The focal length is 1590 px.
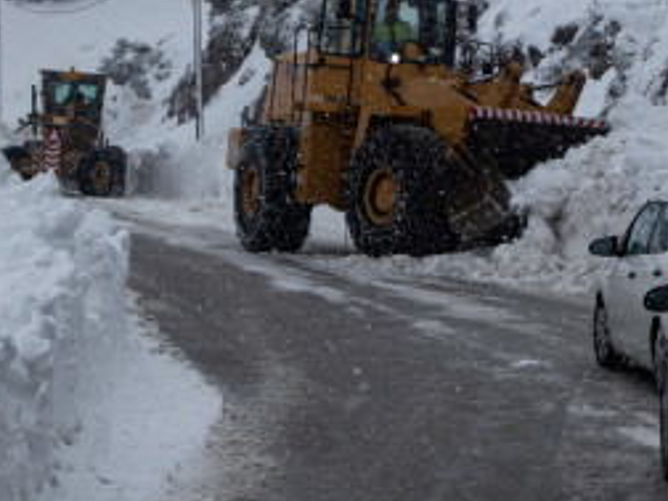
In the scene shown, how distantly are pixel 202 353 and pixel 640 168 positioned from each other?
757 centimetres

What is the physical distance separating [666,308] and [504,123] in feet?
37.8

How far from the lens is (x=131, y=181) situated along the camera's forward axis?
4446 centimetres

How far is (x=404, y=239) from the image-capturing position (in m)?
20.3

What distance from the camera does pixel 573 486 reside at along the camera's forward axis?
821 cm

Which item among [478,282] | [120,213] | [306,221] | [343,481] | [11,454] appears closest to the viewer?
[11,454]

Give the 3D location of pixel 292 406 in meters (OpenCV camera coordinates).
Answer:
(-0.27, 1.04, 10.68)

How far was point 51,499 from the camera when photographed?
7.40 meters

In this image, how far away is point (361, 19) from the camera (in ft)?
68.1

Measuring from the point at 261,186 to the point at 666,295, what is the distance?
14.8 m

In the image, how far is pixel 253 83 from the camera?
44818mm

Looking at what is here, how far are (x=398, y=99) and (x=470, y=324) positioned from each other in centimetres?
649

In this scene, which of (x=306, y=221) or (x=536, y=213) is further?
(x=306, y=221)

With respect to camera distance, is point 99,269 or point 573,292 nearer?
point 99,269

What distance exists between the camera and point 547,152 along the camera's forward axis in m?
19.6

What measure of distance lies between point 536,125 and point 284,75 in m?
5.03

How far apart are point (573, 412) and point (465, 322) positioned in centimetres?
457

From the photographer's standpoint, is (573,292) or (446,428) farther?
(573,292)

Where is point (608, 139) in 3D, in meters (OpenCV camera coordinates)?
(3.37, -1.37, 19.43)

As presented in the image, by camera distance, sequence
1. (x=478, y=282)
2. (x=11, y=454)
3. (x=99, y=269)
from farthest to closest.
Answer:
1. (x=478, y=282)
2. (x=99, y=269)
3. (x=11, y=454)

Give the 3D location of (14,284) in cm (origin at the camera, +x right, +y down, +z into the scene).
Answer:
(-195, 21, 980)

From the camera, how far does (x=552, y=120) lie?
766 inches

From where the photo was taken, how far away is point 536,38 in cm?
3123
